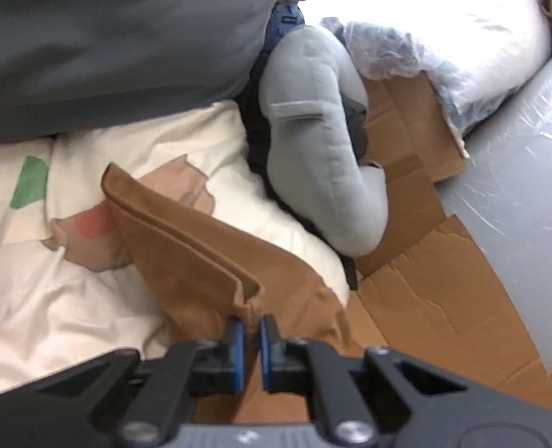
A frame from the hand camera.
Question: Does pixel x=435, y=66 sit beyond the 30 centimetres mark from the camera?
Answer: yes

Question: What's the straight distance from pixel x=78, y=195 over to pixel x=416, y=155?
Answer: 48.3 centimetres

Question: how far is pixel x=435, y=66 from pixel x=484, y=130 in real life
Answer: 16.1 centimetres

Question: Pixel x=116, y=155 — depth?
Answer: 27.7 centimetres

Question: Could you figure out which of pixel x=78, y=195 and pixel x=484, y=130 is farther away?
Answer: pixel x=484, y=130

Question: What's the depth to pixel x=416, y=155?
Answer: 54.5 centimetres

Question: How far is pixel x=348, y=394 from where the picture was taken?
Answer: 7.2 centimetres

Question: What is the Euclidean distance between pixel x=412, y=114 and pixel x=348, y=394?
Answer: 55.8 centimetres

